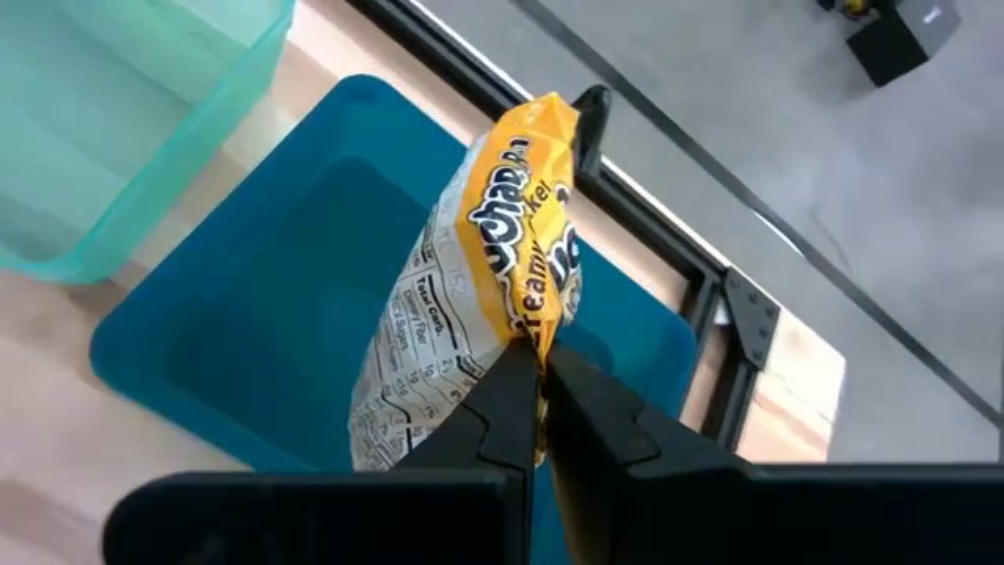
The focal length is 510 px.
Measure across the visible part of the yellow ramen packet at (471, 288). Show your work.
True size: about 3.7 cm
Edge pixels: (408, 257), (556, 331)
Size in pixels = sqrt((556 - 408)^2 + (331 - 257)^2) = 165 px
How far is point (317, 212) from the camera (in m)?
0.301
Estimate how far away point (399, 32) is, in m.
0.350
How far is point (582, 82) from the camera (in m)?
1.647
